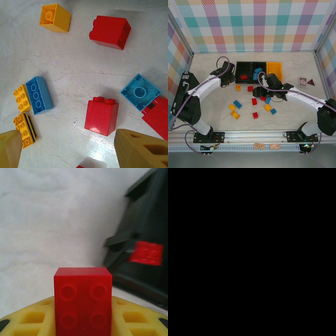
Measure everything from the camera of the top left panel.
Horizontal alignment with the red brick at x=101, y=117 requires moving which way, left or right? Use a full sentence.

The lateral correction needed for the red brick at x=101, y=117 is to the right.

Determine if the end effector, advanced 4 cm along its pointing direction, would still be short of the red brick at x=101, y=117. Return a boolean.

True

